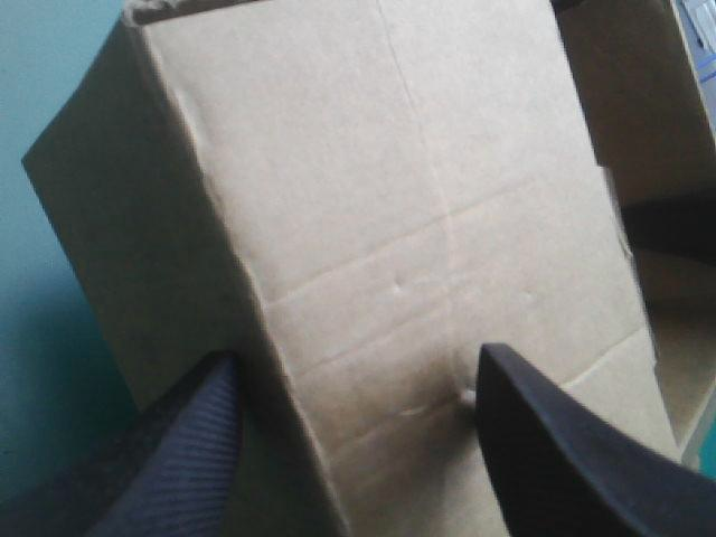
[request] For this image, determine the depth of the point at (351,92). (in inches)
[reply] 4.8 in
[request] What is the true 3D distance from the point at (90,397) to the point at (391,167) (inches)?
[reply] 7.7 in
[request] Who is nearer to the camera, the point at (391,167) or the point at (90,397)?
[reply] the point at (391,167)
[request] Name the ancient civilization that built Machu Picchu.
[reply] The Inca civilization built Machu Picchu.
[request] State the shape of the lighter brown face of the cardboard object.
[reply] Rectangular
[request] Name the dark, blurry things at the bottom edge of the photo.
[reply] Gripper fingers
[request] Report the depth value at the point at (530,272). (in inches)
[reply] 5.8 in
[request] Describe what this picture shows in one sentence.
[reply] A plain brown cardboard box sits tilted in the view on a blue-green surface, with two dark, blurry gripper fingers in front of it.
